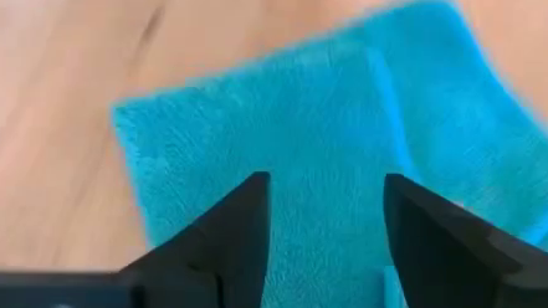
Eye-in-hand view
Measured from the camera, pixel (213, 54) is 0.20 meters away.
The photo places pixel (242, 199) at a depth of 0.09 meters.
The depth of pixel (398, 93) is 0.19 meters.
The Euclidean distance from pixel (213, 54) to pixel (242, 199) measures 0.12 meters.
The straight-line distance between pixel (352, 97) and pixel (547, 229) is 0.10 meters.
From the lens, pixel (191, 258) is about 0.07 meters away.
